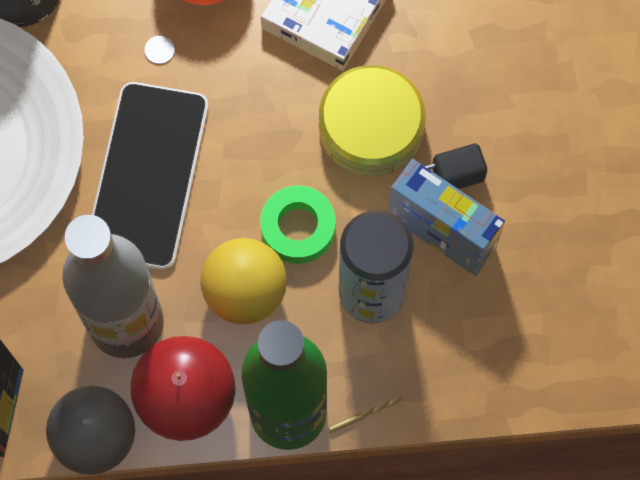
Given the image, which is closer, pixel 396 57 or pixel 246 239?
pixel 246 239

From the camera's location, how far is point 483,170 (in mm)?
1387

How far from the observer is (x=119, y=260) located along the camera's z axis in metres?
1.21

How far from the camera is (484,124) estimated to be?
1.43 m

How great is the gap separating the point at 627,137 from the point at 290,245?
0.29m

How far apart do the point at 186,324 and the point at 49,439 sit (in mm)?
146

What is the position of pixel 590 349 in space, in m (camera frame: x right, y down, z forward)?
(0.212, 0.086, 1.374)

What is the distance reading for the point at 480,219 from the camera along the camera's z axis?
132.6 centimetres

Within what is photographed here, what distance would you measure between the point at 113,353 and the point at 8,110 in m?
0.23

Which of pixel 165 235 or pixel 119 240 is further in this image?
pixel 165 235

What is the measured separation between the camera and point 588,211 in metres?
1.41

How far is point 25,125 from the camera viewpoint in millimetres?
1424

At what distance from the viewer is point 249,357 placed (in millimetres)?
1219

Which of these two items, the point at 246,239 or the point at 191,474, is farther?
the point at 191,474

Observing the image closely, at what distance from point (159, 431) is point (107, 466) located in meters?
0.05

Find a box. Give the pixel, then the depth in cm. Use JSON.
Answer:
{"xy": [445, 217], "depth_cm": 132.7}

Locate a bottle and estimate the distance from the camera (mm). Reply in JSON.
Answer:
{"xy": [285, 387], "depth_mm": 1190}

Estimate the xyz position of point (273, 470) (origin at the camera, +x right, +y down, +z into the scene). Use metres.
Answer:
(-0.052, 0.260, 1.982)

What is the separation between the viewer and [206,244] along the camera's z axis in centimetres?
140.0
